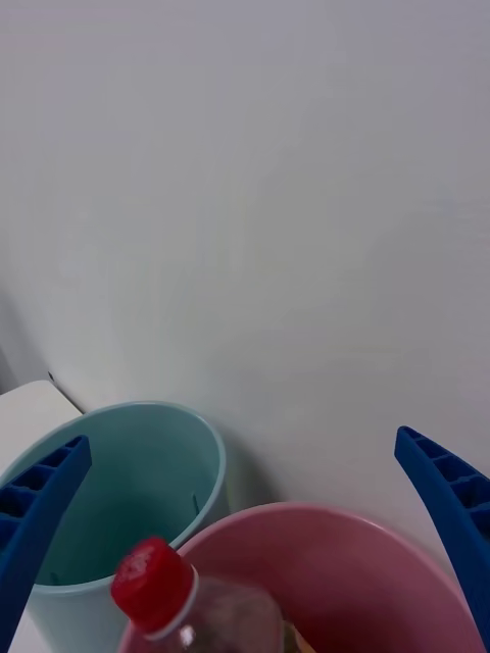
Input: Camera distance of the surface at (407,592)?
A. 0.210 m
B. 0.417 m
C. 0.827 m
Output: A
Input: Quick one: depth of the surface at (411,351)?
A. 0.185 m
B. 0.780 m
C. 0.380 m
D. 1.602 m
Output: A
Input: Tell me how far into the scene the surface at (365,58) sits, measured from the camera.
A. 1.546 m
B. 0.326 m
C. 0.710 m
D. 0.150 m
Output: D
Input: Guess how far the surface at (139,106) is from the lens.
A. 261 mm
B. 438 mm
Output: A
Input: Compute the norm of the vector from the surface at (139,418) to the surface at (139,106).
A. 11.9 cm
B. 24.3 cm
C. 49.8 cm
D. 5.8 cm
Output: B
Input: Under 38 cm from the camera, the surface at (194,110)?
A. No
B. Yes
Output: B
